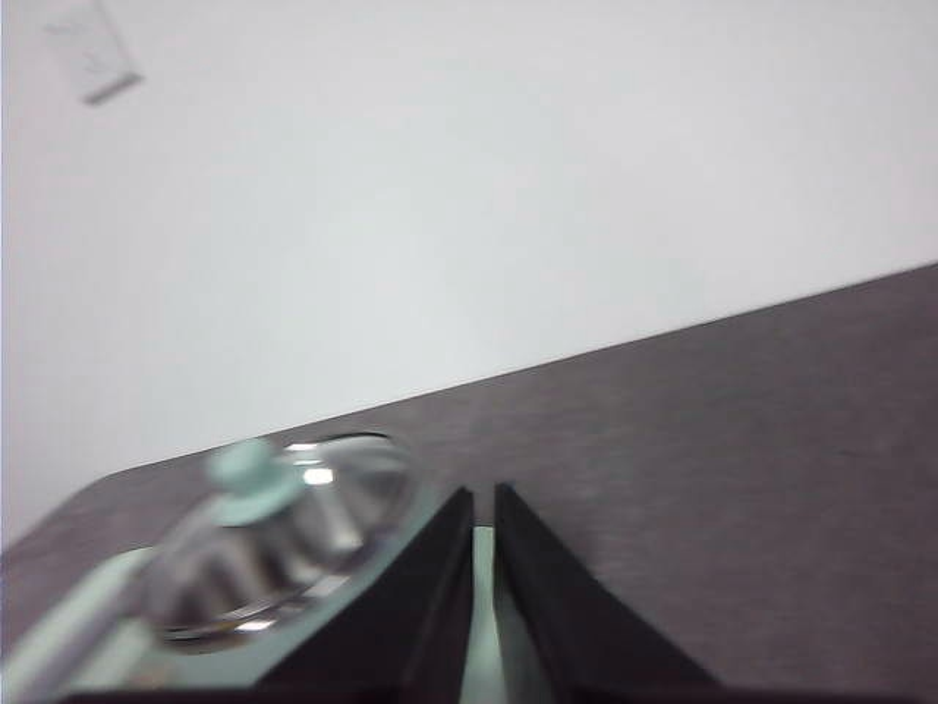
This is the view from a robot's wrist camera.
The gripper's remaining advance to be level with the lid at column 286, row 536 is 17.4 centimetres.
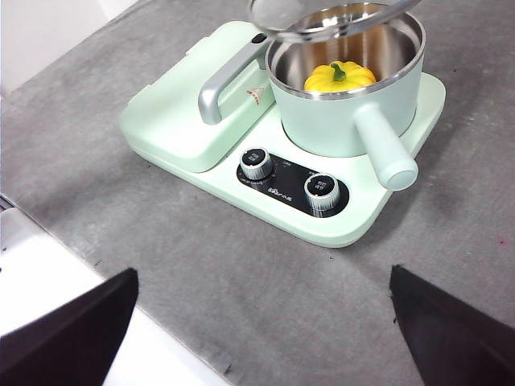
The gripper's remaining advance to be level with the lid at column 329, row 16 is 34.0 centimetres.
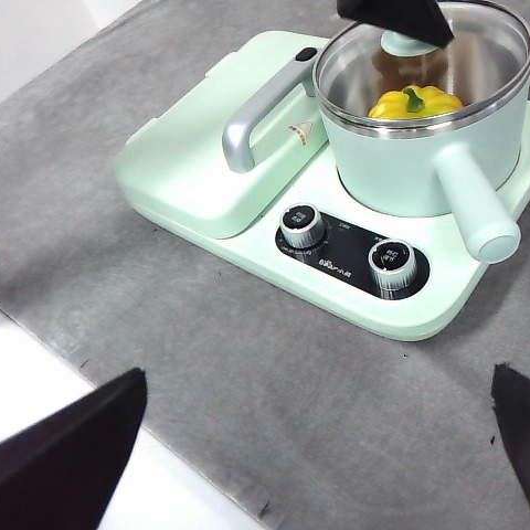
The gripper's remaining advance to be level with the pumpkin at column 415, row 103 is 29.9 centimetres.
